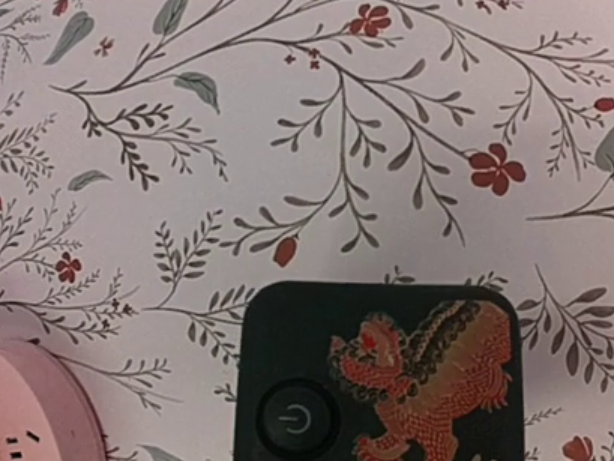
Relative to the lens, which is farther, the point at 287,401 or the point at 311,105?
the point at 311,105

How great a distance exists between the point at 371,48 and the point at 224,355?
12.7cm

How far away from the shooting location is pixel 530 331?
0.158 meters

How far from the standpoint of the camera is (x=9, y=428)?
0.581ft

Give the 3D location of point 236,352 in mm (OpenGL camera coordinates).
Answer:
(-26, -44, -185)

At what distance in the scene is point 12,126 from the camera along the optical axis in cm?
23.2

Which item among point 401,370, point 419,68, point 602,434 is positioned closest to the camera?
point 401,370

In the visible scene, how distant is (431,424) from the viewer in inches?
3.22

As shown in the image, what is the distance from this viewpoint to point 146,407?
19.3 centimetres

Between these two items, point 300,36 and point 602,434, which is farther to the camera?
point 300,36

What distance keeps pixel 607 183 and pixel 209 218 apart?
14.7cm

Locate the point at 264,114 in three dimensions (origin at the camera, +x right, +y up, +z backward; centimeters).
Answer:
(-1.7, 4.4, -19.3)

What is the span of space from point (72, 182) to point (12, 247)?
0.157ft

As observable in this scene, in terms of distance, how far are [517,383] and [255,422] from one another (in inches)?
1.85

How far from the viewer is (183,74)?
0.206m

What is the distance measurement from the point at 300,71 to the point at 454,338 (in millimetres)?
135

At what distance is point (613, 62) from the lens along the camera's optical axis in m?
0.160

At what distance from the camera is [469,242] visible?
16.7cm

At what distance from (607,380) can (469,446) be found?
102mm

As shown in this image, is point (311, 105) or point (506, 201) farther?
point (311, 105)

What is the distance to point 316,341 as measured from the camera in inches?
3.51

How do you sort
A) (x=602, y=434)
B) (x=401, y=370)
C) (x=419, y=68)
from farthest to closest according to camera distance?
(x=419, y=68) → (x=602, y=434) → (x=401, y=370)

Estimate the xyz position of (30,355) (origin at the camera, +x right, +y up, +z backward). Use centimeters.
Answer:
(-12.4, -5.4, -20.2)
